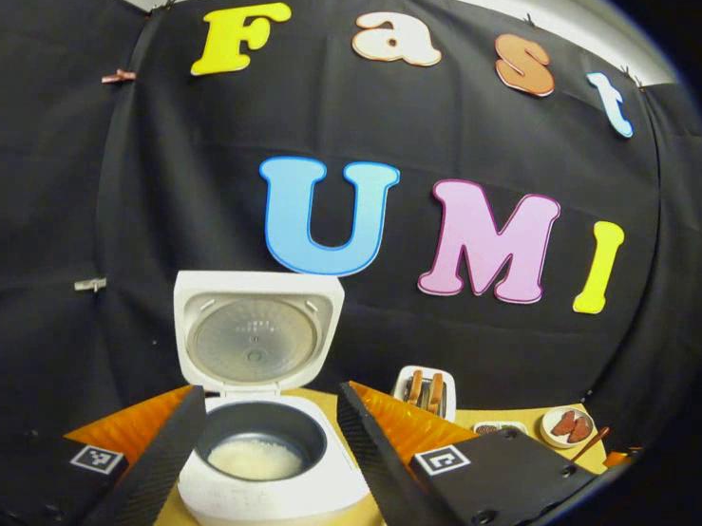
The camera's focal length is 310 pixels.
Between the dark pot at column 258, row 435 and pixel column 178, row 109, which is further from where the shot was taken?
Pixel column 178, row 109
How far is pixel column 178, row 109 located from pixel column 249, row 96?
About 20.7 centimetres
Tell me the distance between the camera and pixel column 216, row 110.
About 64.3 centimetres
Distance from camera to pixel column 401, row 195: does it exceed 29 centimetres? Return a boolean.
True
Hey, which is nearer the camera, pixel column 59, row 375 or pixel column 101, row 418?
Pixel column 59, row 375
Give the depth of pixel column 249, row 96 relative to the camera.
About 63.8 centimetres
Depth of pixel column 435, row 308 from the viewer?
About 70.8 centimetres
